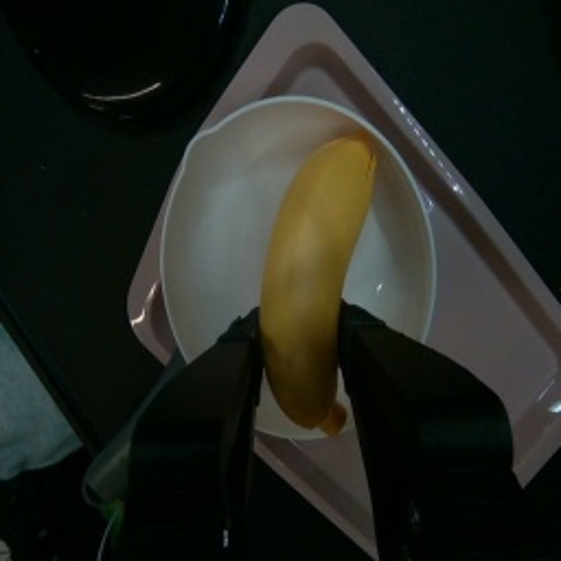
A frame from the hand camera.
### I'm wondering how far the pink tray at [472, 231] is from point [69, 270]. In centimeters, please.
19.7 centimeters

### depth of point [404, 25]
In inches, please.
5.7 inches

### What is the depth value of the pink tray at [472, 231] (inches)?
6.1 inches

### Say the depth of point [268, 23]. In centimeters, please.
14.6 centimeters

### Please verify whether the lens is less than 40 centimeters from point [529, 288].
Yes

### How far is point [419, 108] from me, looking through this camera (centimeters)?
15.1 centimeters

